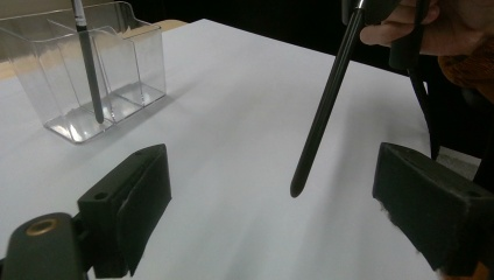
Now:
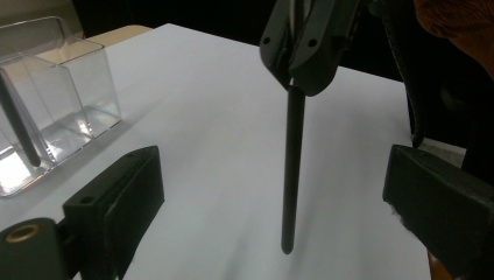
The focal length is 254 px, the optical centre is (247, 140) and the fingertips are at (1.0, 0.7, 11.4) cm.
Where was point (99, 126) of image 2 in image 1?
[148, 97]
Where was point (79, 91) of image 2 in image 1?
[139, 64]
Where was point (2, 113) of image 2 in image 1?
[86, 74]
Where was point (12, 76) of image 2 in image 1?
[96, 44]
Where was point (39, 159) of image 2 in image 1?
[103, 117]
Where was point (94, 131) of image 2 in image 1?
[145, 101]
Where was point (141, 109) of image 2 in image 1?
[182, 87]
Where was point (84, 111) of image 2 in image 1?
[140, 82]
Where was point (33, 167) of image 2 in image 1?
[97, 123]
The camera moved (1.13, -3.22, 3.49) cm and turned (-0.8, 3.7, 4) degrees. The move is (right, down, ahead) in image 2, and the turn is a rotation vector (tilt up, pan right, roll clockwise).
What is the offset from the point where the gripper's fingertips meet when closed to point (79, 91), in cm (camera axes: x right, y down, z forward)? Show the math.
Same point in image 1: (139, 64)
Lens distortion: small
Without the rotation = (139, 64) rotated by (0.8, -3.7, -4) degrees = (113, 66)
Disparity in x = 113 - 79 = 34 px
Pixels from centre = 113 - 247 = -134 px
Depth = (focal length × move right - pixels from centre × move ahead) / disparity = (254 × 1.13 - (-134) × 3.49) / 34 = (287.02 - (-467.66)) / 34 = 754.68 / 34 = 22.2 cm
Right of the camera ≈ -14.9 cm
Down from the camera ≈ -4.3 cm
Offset = (right, down, depth) - fingertips = (-14.9, -4.3, 22.2) - (1.0, 0.7, 11.4) = (-15.9, -5.0, 10.8) cm
Between the fingers? no
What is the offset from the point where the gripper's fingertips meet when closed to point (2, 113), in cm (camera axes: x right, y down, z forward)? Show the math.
Same point in image 1: (86, 74)
Lens distortion: small
Without the rotation = (86, 74) rotated by (0.8, -3.7, -4) degrees = (57, 80)
Disparity in x = 57 - 2 = 55 px
Pixels from centre = 57 - 247 = -190 px
Depth = (focal length × move right - pixels from centre × move ahead) / disparity = (254 × 1.13 - (-190) × 3.49) / 55 = (287.02 - (-663.1)) / 55 = 950.12 / 55 = 17.3 cm
Right of the camera ≈ -16.9 cm
Down from the camera ≈ -1.8 cm
Offset = (right, down, depth) - fingertips = (-16.9, -1.8, 17.3) - (1.0, 0.7, 11.4) = (-17.9, -2.5, 5.9) cm
Between the fingers? no
